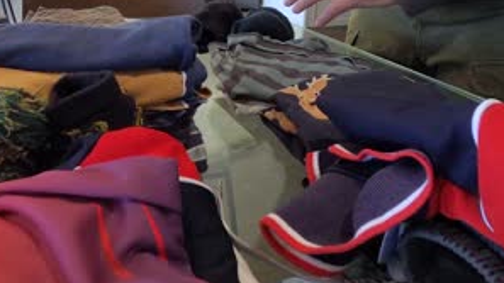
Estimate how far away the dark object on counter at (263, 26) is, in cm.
77.5
